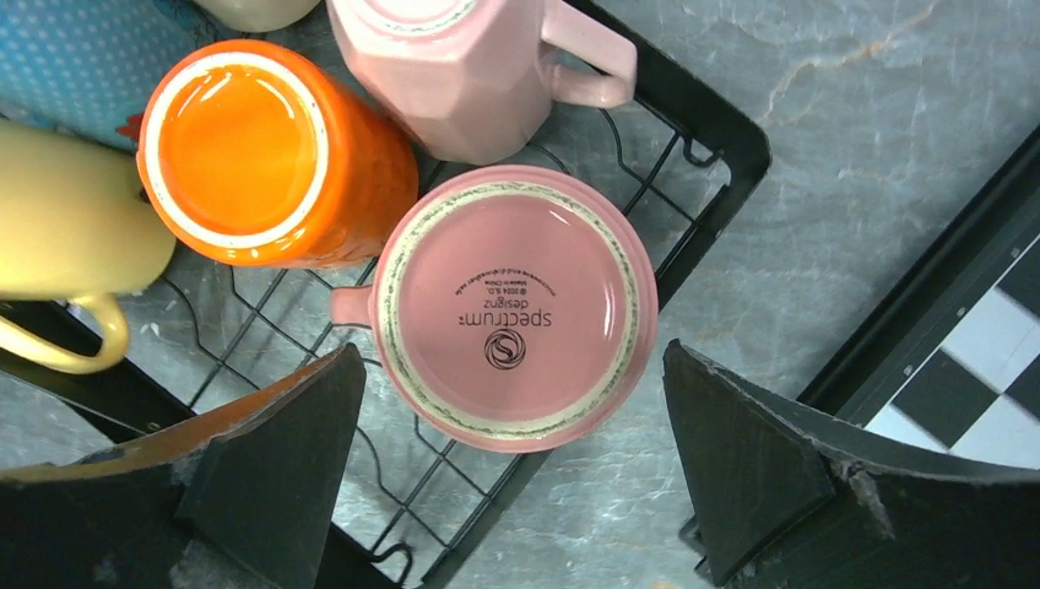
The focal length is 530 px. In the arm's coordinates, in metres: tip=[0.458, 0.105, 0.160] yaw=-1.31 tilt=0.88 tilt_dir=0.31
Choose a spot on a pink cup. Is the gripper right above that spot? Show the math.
Pink cup: at (507, 306)
Spot straight below the gripper: (513, 353)
Gap right in the picture: about -0.002 m
Gap up in the picture: about 0.014 m
Picture right, in the arm's axes = (cos(yaw), sin(yaw)) = (cos(-1.31), sin(-1.31)) = (0.258, -0.966)
Picture up, in the arm's axes = (-sin(yaw), cos(yaw)) = (0.966, 0.258)
Move = gap right * picture right + gap up * picture up = -0.002 * (0.258, -0.966) + 0.014 * (0.966, 0.258) = (0.013, 0.006) m
Goal = tip + move = (0.458, 0.105) + (0.013, 0.006) = (0.471, 0.111) m
Distance to move = sqrt(0.013^2 + 0.006^2) = 0.014 m
Lined up (within 0.02 m)? 0.014 < 0.02, so yes
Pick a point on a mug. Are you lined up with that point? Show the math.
Mug: at (449, 58)
Spot straight below the gripper: (513, 353)
Gap right in the picture: about -0.020 m
Gap up in the picture: about 0.089 m
Picture right, in the arm's axes = (cos(yaw), sin(yaw)) = (cos(-1.31), sin(-1.31)) = (0.258, -0.966)
Picture up, in the arm's axes = (-sin(yaw), cos(yaw)) = (0.966, 0.258)
Move = gap right * picture right + gap up * picture up = -0.020 * (0.258, -0.966) + 0.089 * (0.966, 0.258) = (0.081, 0.042) m
Goal = tip + move = (0.458, 0.105) + (0.081, 0.042) = (0.539, 0.147) m
Distance to move = sqrt(0.081^2 + 0.042^2) = 0.091 m
Lined up (within 0.02 m)? 0.091 >= 0.02, so no
